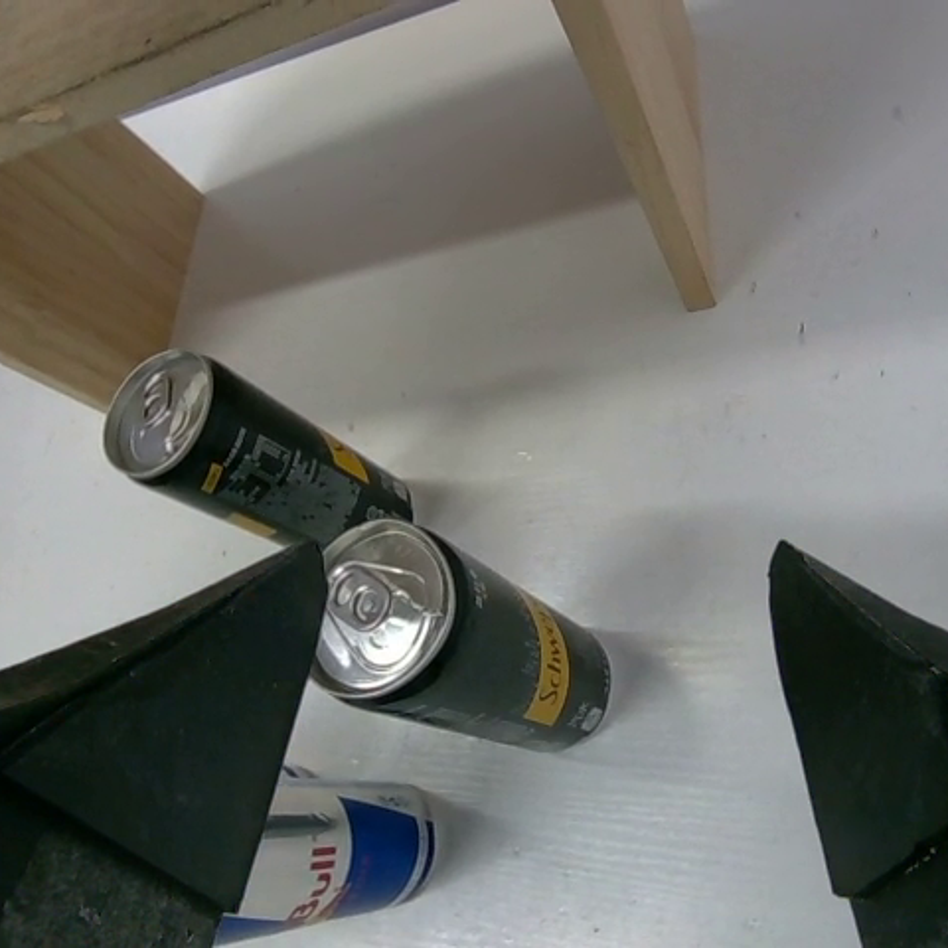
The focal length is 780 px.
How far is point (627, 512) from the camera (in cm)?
36.9
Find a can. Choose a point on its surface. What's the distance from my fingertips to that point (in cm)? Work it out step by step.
Where the fingertips would meet: pixel (543, 566), depth ≈ 14.9 cm
Can: pixel (192, 429), depth ≈ 28.5 cm
Ahead = object depth − fingertip depth = 28.5 − 14.9 = 13.6 cm
Right of the fingertips ≈ -13.4 cm
Down from the fingertips ≈ -3.3 cm
Distance = √(ahead² + right² + down²) = √(13.6² + (-13.4)² + (-3.3)²) = 19.4 cm
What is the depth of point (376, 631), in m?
0.222
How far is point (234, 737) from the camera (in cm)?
11.2
